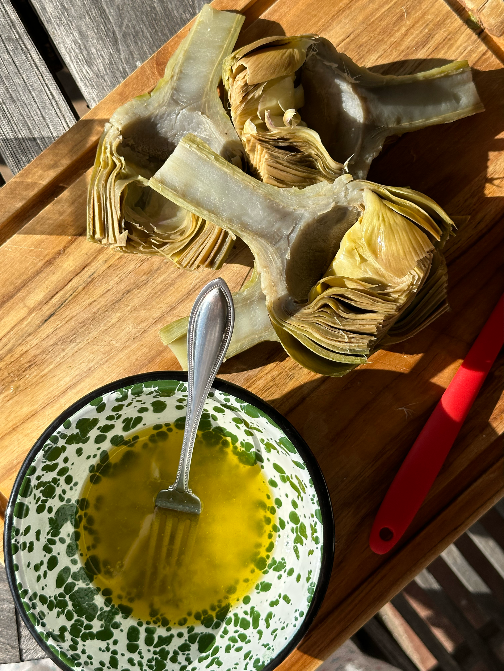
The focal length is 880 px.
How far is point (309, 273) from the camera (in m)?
0.446
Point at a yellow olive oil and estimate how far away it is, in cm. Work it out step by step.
Location: (214, 529)
Opposite edges: (79, 539), (274, 513)
Apparent size = sqrt((274 - 79)**2 + (539 - 513)**2) = 197 px
Actual size ~ 10.1 cm
Depth = focal length * actual size / apparent size = 880 * 10.1 / 197 = 45.1 cm
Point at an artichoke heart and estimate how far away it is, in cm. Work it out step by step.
Location: (324, 253)
Opposite edges: (163, 167), (437, 315)
Apparent size = sqrt((437 - 163)**2 + (315 - 167)**2) = 311 px
Actual size ~ 15.0 cm
Depth = focal length * actual size / apparent size = 880 * 15.0 / 311 = 42.4 cm
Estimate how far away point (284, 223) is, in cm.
42.8
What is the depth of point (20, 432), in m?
0.472
